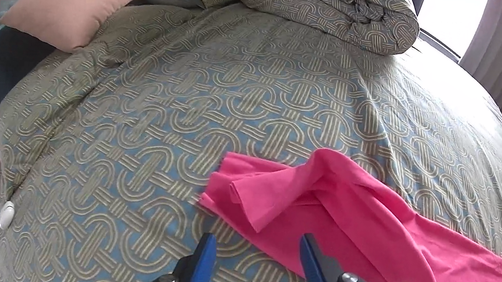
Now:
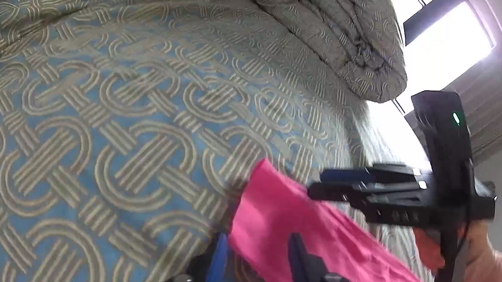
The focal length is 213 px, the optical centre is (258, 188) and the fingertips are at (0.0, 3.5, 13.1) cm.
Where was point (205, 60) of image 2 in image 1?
[189, 86]
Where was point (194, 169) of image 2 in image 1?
[170, 169]
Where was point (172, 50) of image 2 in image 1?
[163, 90]
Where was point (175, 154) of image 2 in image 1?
[160, 163]
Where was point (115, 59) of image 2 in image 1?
[126, 113]
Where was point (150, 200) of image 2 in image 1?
[144, 193]
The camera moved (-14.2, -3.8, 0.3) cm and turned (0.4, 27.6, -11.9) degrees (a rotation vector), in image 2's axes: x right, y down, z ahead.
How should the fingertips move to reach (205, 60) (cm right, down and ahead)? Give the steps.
In image 1: (189, 86)
Lens distortion: noticeable, but triangulation still works here
Corrected for the turn = (189, 86) rotated by (-0.4, -27.6, 11.9) degrees = (78, 28)
Parallax in x = 78 - 205 = -127 px
Pixels from centre = 78 - 258 = -180 px
Depth = (focal length × move right - pixels from centre × move ahead) / parallax = (213 × (-14.2) - (-180) × 0.3) / (-127) = (-3024.6 - (-54)) / (-127) = -2970.6 / (-127) = 23.4 cm
Right of the camera ≈ -6.8 cm
Down from the camera ≈ -16.6 cm
From the fingertips = (right, down, depth) - fingertips = (-6.8, -16.6, 23.4) - (0.0, 3.5, 13.1) = (-6.8, -20.1, 10.3) cm
Between the fingers? no
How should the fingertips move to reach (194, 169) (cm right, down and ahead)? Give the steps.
In image 1: (170, 169)
Lens distortion: small
Corrected for the turn = (170, 169) rotated by (-0.4, -27.6, 11.9) degrees = (15, 124)
Parallax in x = 15 - 194 = -179 px
Pixels from centre = 15 - 258 = -243 px
Depth = (focal length × move right - pixels from centre × move ahead) / parallax = (213 × (-14.2) - (-243) × 0.3) / (-179) = (-3024.6 - (-72.9)) / (-179) = -2951.7 / (-179) = 16.5 cm
Right of the camera = (x - centre x) × depth / focal length = (194 - 258) × 16.5 / 213 = -5.0 cm
Down from the camera = (y - centre y) × depth / focal length = (169 - 188) × 16.5 / 213 = -1.5 cm
From the fingertips = (right, down, depth) - fingertips = (-5.0, -1.5, 16.5) - (0.0, 3.5, 13.1) = (-5.0, -5.0, 3.4) cm
Between the fingers? no
